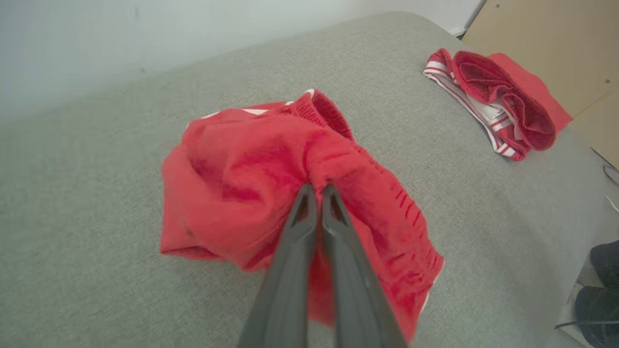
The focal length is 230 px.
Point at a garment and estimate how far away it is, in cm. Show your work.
Position in the image: (501, 93)
Edge pixels: (459, 51), (547, 148)
Size in the image = √((547 − 459)² + (148 − 51)²) = 131 px
Physical size ≈ 16.3 cm
Depth = focal length × physical size / size in the image = 230 × 16.3 / 131 = 28.6 cm
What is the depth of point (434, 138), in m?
0.27
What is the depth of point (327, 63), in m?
0.32
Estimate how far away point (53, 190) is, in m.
0.18
